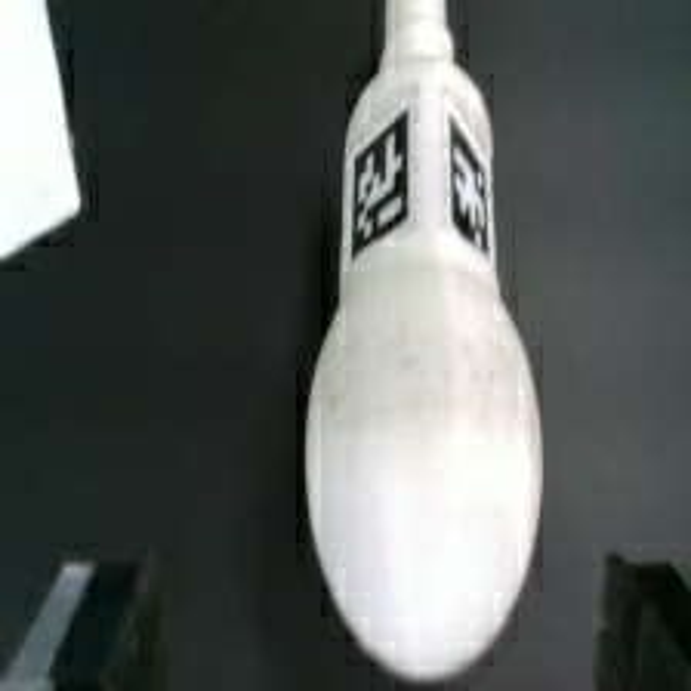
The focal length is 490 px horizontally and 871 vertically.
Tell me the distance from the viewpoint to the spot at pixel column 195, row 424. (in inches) 6.2
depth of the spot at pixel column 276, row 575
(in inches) 5.9
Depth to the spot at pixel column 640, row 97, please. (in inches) 7.3
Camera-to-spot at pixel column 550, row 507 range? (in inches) 6.2
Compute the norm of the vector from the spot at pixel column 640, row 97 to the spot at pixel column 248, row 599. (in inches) 6.9
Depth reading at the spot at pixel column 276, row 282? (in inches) 6.5
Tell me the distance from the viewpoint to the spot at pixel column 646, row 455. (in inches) 6.3
